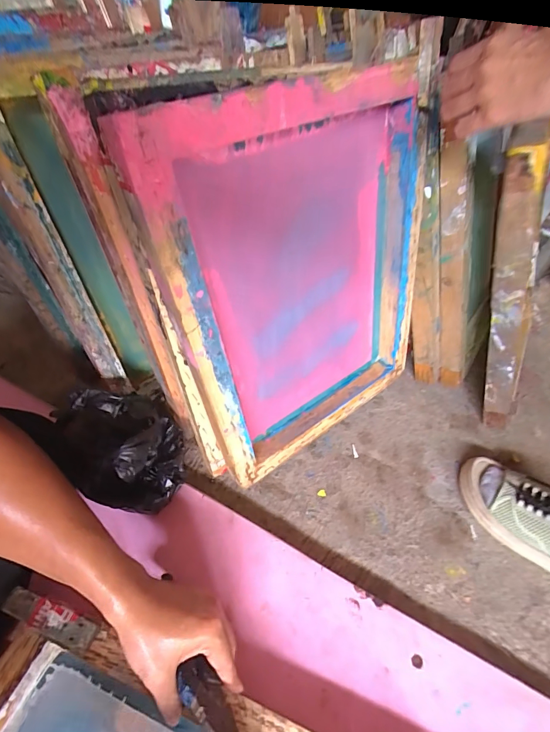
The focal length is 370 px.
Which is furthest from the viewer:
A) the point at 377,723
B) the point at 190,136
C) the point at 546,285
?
the point at 546,285

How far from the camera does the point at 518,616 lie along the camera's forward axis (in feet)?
1.58

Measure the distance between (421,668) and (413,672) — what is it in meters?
0.01

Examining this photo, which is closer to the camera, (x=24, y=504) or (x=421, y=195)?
(x=24, y=504)

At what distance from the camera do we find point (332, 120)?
381 millimetres

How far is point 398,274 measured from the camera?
21.94 inches

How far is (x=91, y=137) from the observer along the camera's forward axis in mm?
352

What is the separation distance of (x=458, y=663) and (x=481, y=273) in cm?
68.5

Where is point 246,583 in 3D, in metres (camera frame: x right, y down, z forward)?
(-0.036, 0.278, 0.467)

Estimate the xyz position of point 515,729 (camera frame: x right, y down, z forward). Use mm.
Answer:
(260, 394, 397)

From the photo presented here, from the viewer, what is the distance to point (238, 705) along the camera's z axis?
1.210 feet

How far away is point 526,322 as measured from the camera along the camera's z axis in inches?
31.77

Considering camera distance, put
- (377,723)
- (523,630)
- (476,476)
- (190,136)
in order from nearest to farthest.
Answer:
(190,136)
(377,723)
(523,630)
(476,476)

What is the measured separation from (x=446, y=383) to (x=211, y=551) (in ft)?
1.73

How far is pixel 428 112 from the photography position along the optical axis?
0.42m

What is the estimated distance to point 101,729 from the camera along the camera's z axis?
37.4 centimetres

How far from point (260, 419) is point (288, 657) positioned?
0.29 metres

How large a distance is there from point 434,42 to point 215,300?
1.111ft

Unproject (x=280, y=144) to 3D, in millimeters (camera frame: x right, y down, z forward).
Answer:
(6, -220, 363)

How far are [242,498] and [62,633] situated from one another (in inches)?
10.12

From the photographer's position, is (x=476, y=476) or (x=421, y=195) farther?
(x=476, y=476)

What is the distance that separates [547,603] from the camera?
49.6cm
